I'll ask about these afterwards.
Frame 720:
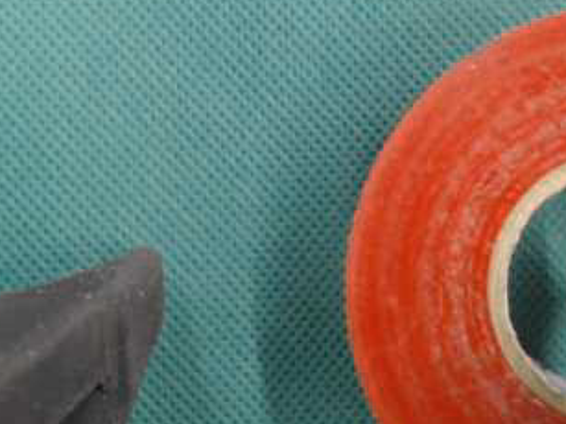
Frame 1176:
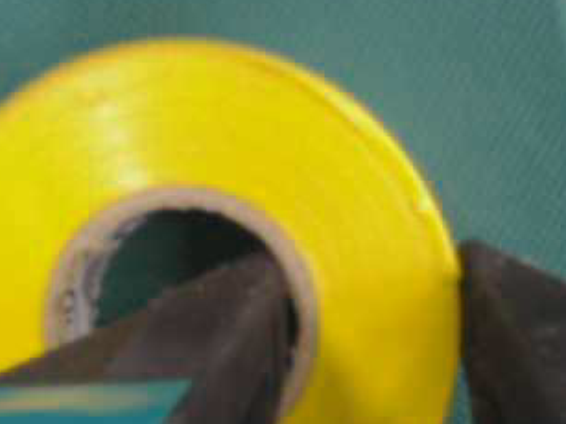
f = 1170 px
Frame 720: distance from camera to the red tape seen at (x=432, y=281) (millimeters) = 151
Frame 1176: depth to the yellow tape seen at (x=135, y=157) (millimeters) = 145
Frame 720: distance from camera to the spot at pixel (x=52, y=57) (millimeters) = 171
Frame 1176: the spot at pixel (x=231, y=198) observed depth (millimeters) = 145
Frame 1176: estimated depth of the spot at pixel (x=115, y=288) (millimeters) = 166
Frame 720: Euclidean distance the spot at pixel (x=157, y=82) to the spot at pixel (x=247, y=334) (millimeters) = 39
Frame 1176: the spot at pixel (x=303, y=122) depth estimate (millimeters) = 143
